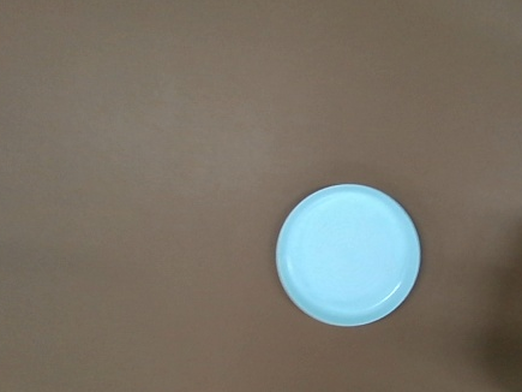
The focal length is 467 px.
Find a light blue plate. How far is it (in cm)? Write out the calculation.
Pixel: (348, 255)
Edges: (276, 255), (420, 255)
Size in pixels = 420 - 276 = 144 px
Physical size ≈ 18.8 cm
Distance from the camera = focal length × physical size / size in pixels = 467 × 18.8 / 144 = 61.0 cm
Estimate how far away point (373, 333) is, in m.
0.64
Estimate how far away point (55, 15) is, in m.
0.60
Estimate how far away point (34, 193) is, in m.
0.63
